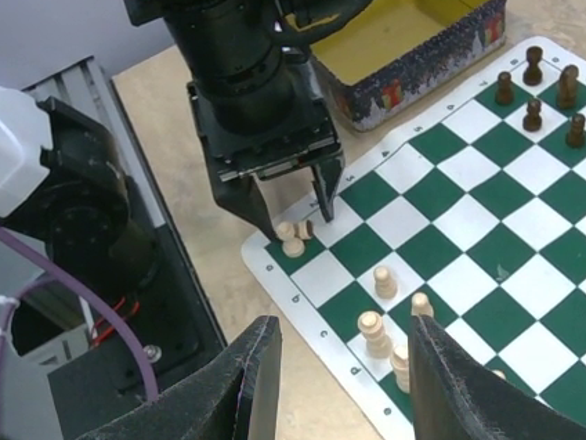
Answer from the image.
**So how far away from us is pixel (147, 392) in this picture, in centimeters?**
42.3 cm

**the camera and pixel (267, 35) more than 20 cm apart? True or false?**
true

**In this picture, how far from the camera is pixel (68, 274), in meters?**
0.391 m

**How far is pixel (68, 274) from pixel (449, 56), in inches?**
13.7 in

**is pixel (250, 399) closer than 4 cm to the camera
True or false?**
false

